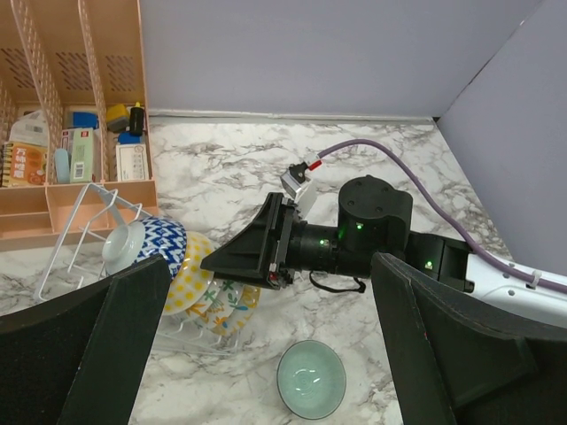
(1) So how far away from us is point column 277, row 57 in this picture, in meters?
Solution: approx. 0.746 meters
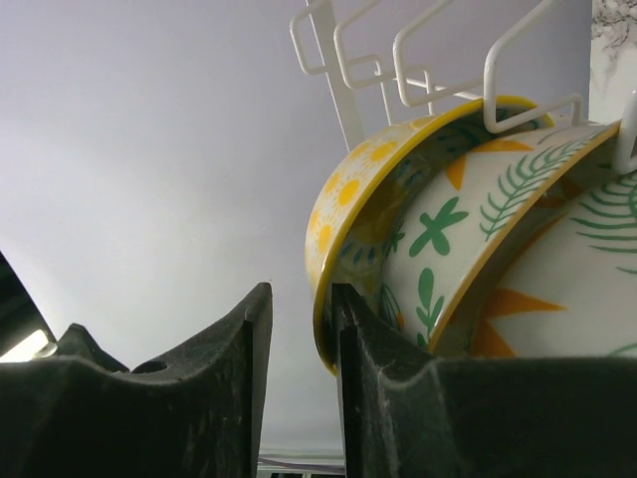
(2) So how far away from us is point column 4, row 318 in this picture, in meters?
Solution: approx. 2.144 meters
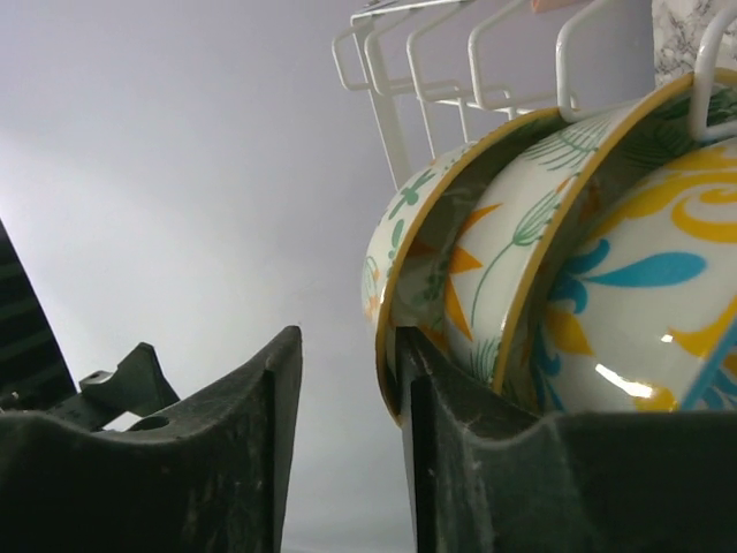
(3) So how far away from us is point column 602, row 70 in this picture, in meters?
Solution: approx. 0.429 meters
